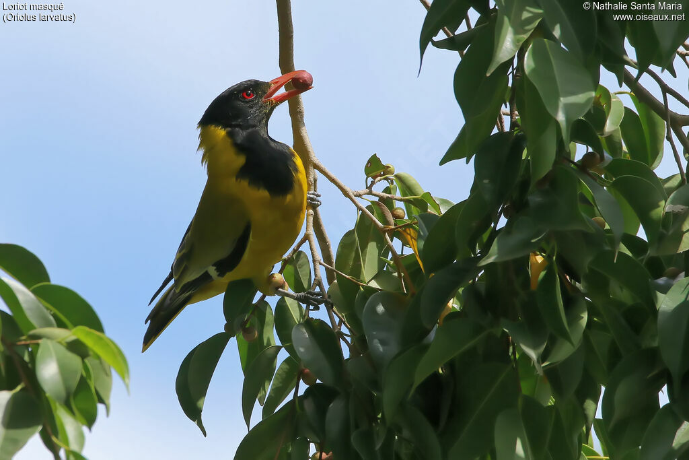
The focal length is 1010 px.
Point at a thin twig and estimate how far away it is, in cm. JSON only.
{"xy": [369, 216], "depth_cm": 60.8}
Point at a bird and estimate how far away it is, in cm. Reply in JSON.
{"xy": [237, 201], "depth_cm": 70.8}
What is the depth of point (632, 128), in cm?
58.3
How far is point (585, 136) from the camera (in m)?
0.479
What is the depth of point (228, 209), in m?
0.712
